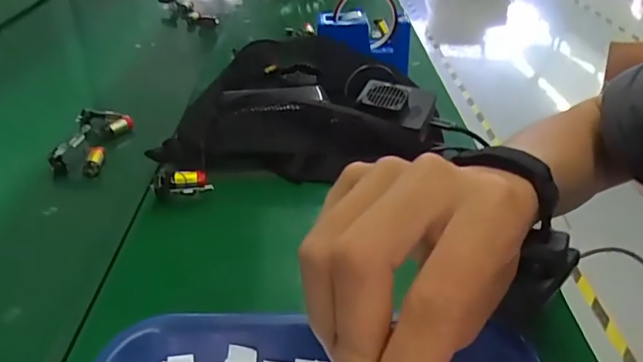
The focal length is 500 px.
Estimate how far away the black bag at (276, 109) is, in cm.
57.9
